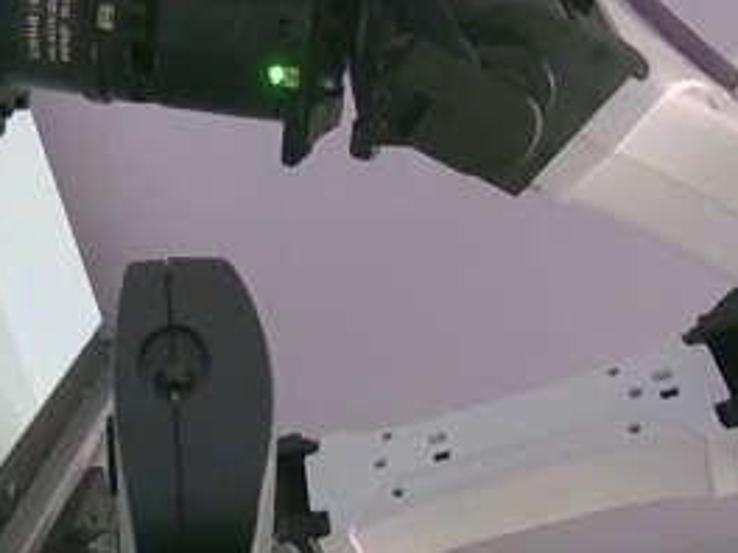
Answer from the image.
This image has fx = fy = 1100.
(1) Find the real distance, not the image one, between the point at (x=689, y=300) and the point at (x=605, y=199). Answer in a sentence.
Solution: I get 50.0 centimetres.
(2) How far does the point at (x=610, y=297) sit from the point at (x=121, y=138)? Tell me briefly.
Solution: Roughly 38.8 centimetres in a straight line.
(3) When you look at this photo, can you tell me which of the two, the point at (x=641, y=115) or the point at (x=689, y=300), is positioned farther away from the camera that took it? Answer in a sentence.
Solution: The more distant is the point at (x=689, y=300).
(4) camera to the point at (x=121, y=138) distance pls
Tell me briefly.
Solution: Somewhere near 81.0 centimetres.
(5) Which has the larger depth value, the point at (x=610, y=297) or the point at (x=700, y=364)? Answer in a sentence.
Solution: The point at (x=610, y=297), it's more distant.
